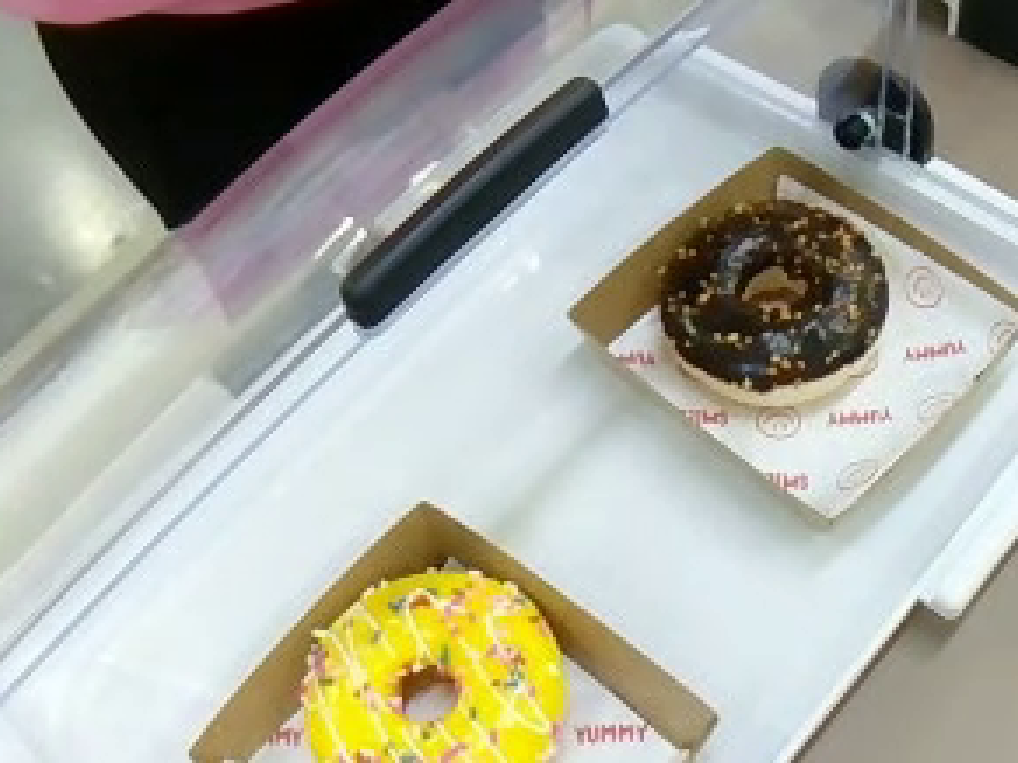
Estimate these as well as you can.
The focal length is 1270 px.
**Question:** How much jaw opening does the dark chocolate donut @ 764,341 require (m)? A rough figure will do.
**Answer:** 0.09 metres

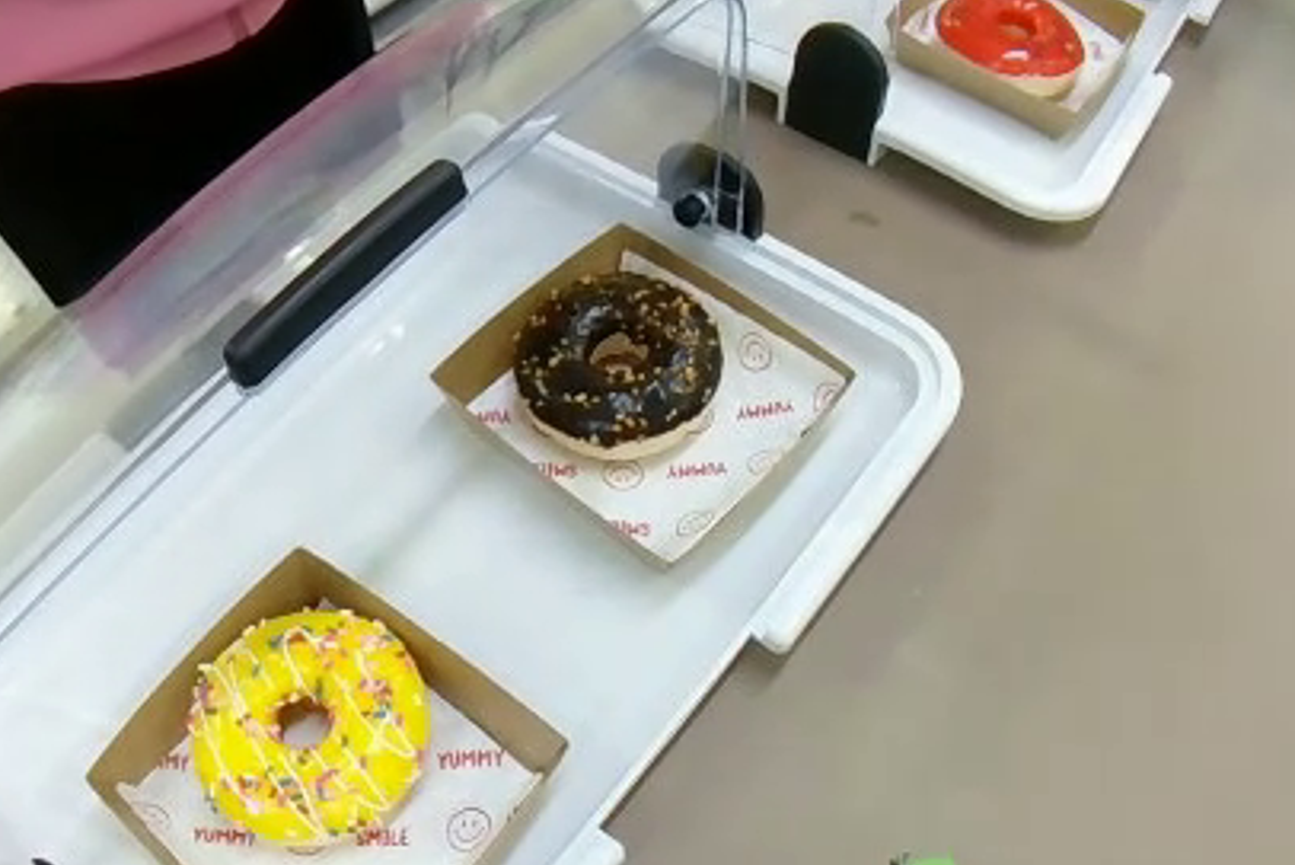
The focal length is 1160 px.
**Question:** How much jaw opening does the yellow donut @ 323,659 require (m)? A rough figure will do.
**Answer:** 0.09 metres

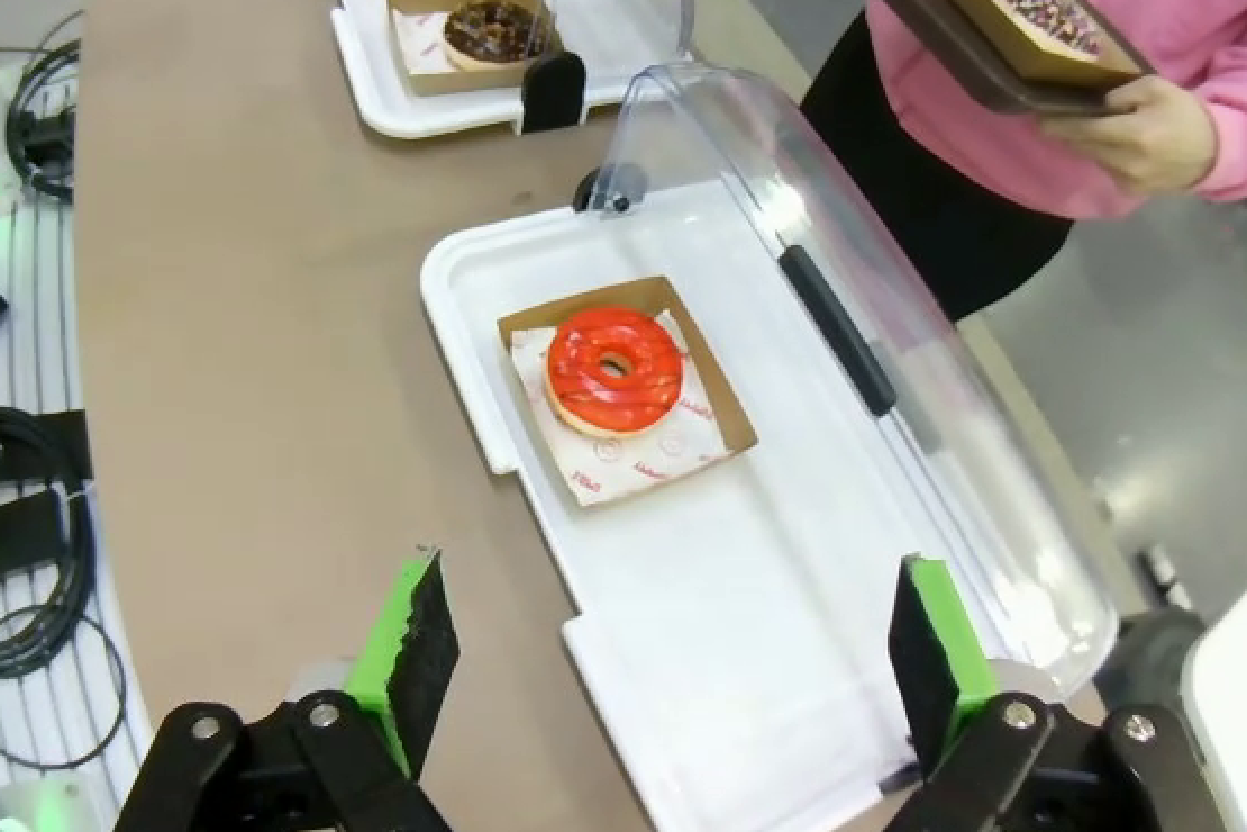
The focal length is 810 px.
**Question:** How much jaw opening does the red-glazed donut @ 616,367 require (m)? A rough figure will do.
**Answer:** 0.09 metres

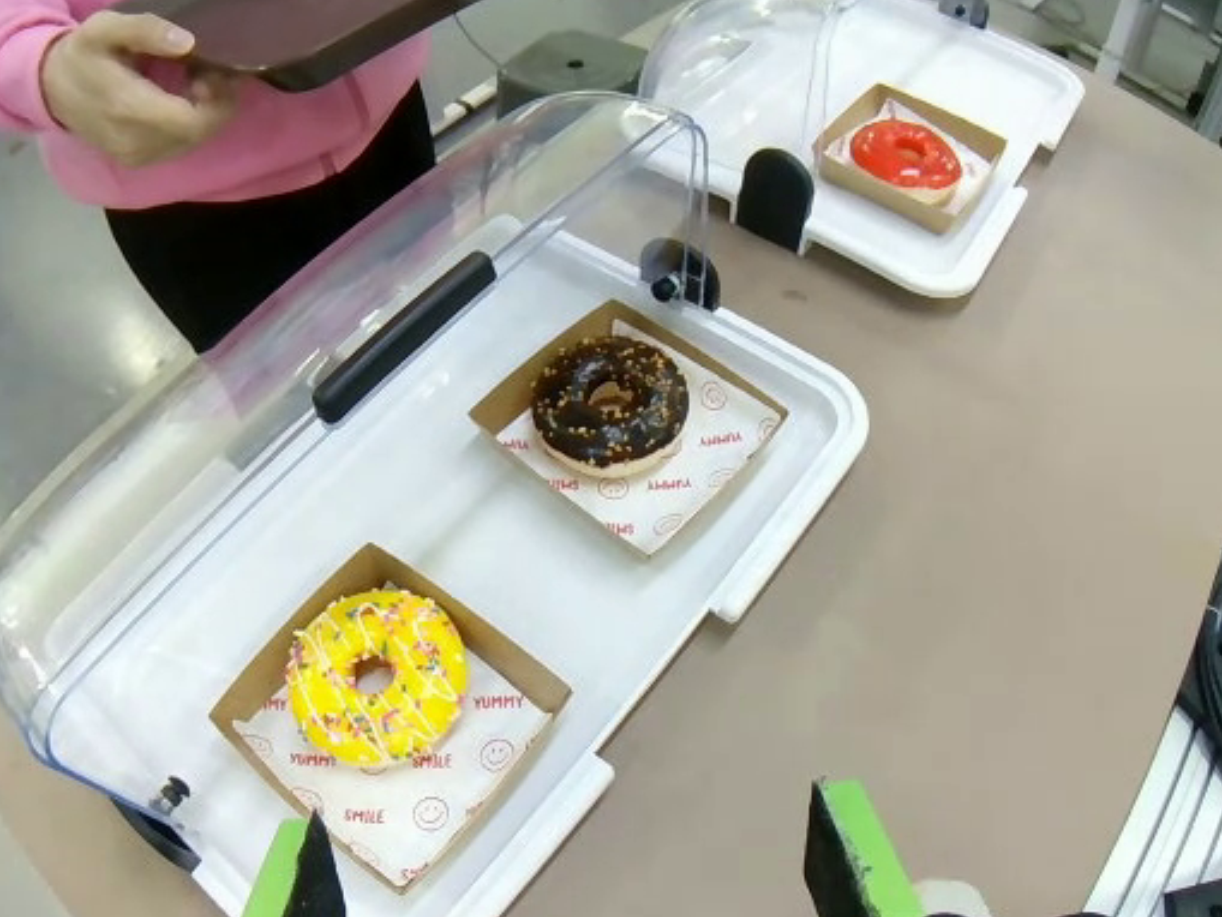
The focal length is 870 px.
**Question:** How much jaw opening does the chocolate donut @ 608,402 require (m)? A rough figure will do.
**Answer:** 0.09 metres

